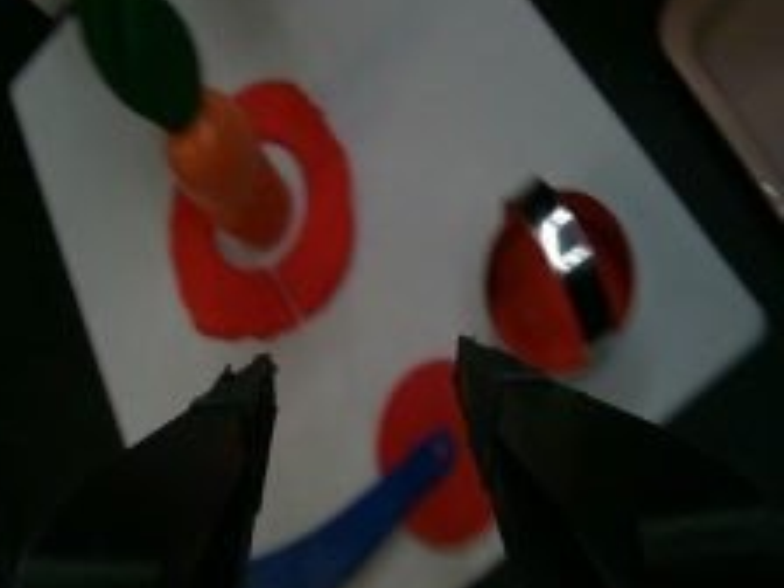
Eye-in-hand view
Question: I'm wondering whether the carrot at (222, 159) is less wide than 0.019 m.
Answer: no

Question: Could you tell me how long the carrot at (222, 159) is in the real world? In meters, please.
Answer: That's around 0.074 m.

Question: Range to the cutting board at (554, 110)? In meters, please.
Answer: About 0.259 m from the camera.

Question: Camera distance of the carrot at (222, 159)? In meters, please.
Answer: About 0.240 m.

